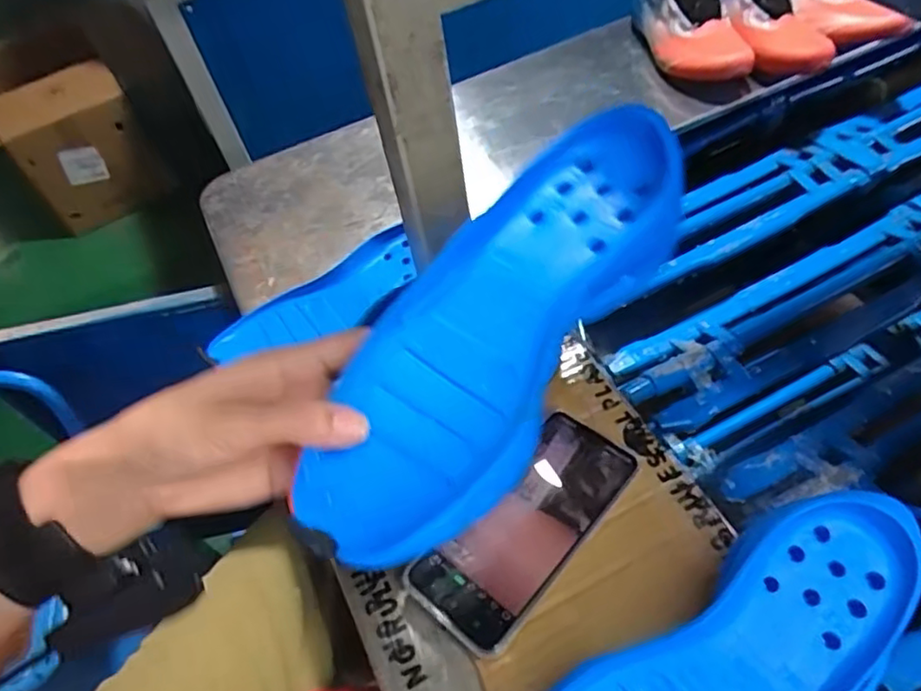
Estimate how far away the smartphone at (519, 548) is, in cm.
41.2
